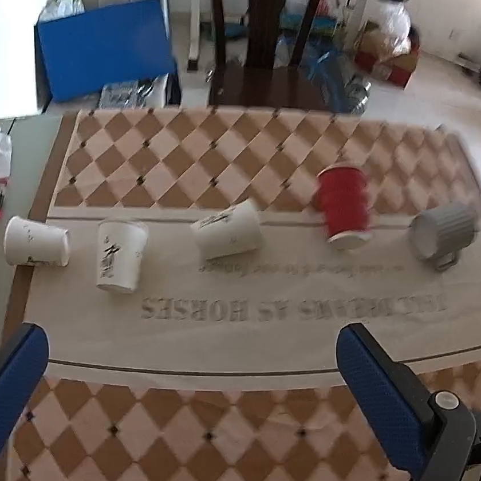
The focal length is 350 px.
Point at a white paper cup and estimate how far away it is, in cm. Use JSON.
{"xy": [30, 241], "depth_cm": 45.9}
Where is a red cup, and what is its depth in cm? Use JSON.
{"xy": [341, 184], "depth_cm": 48.4}
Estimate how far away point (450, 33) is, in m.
1.914
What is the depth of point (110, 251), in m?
0.451
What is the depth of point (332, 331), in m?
0.448
